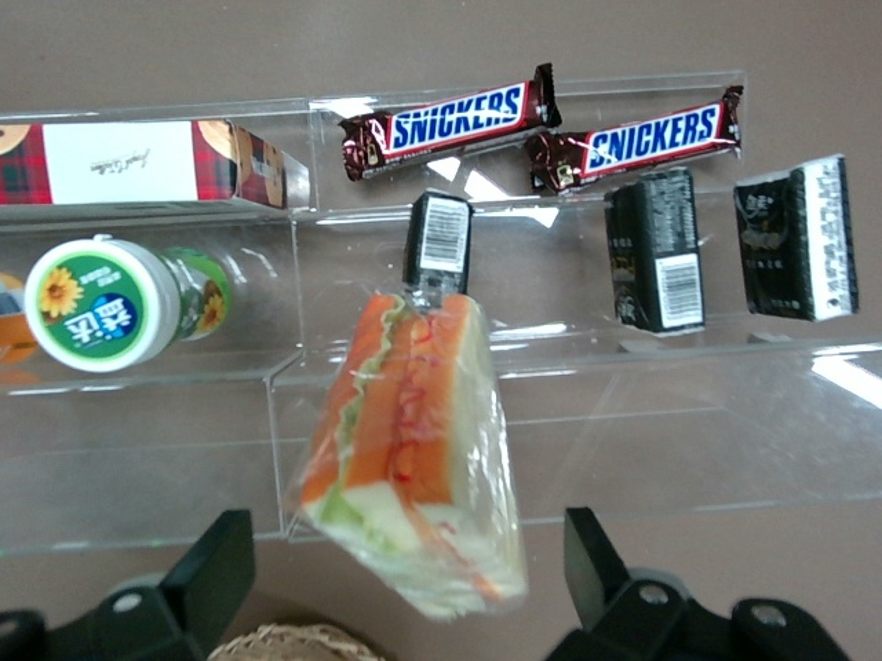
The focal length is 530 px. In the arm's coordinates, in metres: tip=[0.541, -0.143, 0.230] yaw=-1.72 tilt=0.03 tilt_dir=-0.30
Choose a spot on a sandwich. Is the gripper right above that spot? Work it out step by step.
Sandwich: pixel (409, 455)
Where the gripper would land: (413, 513)
Gap right in the image ≈ 0.000 m
Gap up in the image ≈ 0.020 m
Image right, in the arm's axes = (cos(yaw), sin(yaw)) = (cos(-1.72), sin(-1.72)) = (-0.149, -0.989)
Image up, in the arm's axes = (-sin(yaw), cos(yaw)) = (0.989, -0.149)
Move = gap right × image right + gap up × image up = 0.000 × (-0.149, -0.989) + 0.020 × (0.989, -0.149) = (0.020, -0.003) m
Target = tip + move = (0.541, -0.143) + (0.020, -0.003) = (0.561, -0.146) m
Length of the move = √(0.020² + (-0.003)²) = 0.02022 m
Lined up (within 0.02 m)? 0.02022 ≥ 0.02, so no
